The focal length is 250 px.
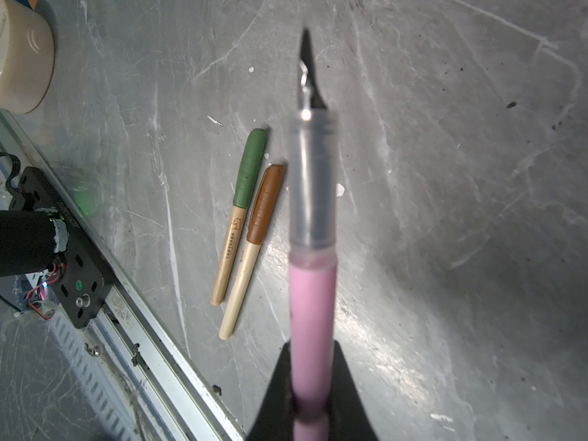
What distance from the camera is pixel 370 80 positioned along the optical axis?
16.4cm

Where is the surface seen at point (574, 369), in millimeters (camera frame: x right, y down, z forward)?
(147, 73, 122)

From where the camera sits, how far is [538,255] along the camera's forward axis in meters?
0.128

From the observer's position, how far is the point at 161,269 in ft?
0.806

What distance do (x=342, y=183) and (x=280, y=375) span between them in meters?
0.125

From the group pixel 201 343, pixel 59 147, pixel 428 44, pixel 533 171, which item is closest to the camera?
pixel 533 171

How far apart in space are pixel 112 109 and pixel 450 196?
334mm

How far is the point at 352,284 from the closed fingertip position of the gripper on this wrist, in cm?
8.3

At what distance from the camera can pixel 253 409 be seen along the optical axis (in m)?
0.203

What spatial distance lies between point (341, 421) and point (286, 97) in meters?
0.189

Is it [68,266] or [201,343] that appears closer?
[201,343]

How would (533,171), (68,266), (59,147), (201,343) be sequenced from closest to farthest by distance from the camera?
(533,171), (201,343), (68,266), (59,147)

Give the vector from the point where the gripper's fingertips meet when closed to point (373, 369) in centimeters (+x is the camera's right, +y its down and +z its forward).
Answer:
(4.8, 4.5, 6.9)

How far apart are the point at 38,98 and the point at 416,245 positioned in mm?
467

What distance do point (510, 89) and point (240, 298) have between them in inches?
8.68

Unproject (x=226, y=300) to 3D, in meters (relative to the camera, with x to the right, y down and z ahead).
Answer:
(-0.055, 0.062, 0.214)

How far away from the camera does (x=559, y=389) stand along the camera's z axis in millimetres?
125

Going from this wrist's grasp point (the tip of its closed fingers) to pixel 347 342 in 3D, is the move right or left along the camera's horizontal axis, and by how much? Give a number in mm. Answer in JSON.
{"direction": "right", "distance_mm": 33}

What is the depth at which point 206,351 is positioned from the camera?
22.3 cm

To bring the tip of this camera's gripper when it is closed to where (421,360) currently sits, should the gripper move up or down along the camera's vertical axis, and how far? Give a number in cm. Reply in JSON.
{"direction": "down", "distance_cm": 3.4}

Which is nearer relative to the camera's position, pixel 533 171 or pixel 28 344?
pixel 533 171

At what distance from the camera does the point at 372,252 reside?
0.164 metres

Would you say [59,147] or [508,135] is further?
[59,147]

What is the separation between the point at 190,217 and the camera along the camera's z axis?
0.757 ft

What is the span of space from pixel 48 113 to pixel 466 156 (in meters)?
0.460

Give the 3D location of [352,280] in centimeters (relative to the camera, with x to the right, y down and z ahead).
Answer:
(4.1, 3.8, 17.0)

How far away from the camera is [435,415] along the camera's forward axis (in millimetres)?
149
